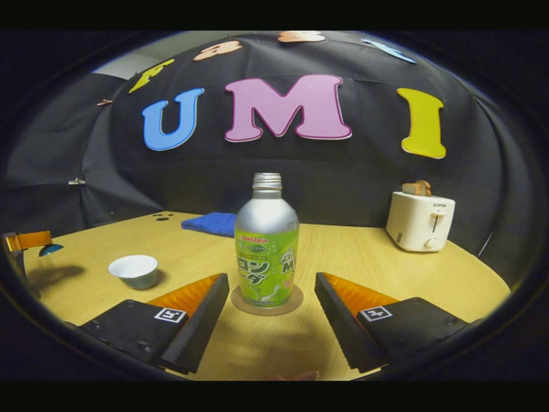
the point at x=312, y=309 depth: 17.3 cm
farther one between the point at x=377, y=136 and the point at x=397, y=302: the point at x=377, y=136
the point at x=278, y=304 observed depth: 17.7 cm
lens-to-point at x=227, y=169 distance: 51.0 cm
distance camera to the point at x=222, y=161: 49.8 cm
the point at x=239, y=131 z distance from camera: 45.3 cm
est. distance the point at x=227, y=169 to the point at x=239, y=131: 13.9 cm
